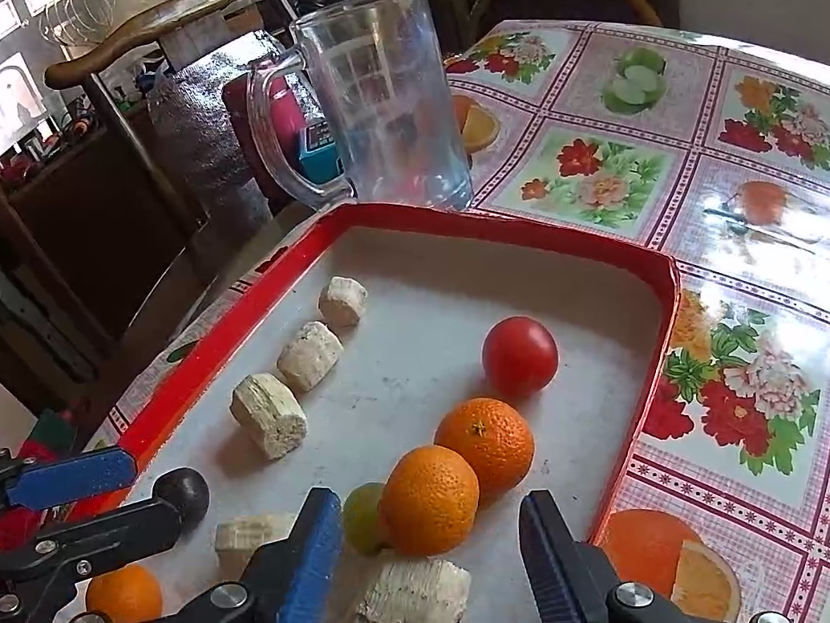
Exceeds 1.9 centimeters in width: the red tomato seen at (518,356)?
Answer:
yes
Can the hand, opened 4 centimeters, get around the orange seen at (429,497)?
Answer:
yes
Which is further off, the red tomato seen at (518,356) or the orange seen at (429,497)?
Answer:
The red tomato, by depth.
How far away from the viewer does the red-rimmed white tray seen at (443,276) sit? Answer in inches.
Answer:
About 10.4 inches.
